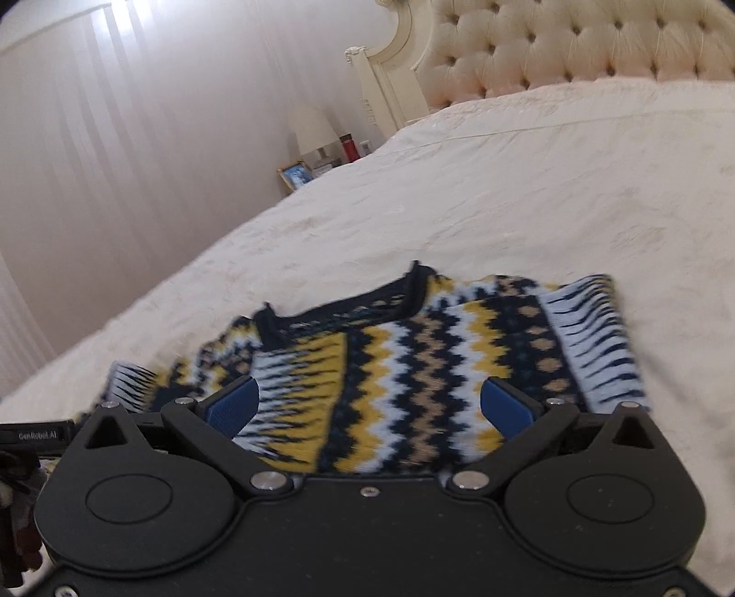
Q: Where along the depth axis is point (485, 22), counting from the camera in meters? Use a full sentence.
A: The picture puts point (485, 22) at a depth of 0.748 m.
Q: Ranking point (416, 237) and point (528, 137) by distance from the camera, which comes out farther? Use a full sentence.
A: Of the two, point (416, 237) and point (528, 137), the farther is point (528, 137).
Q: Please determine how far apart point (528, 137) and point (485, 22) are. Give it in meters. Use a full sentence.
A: Taking depth into account, point (528, 137) and point (485, 22) are 0.577 m apart.
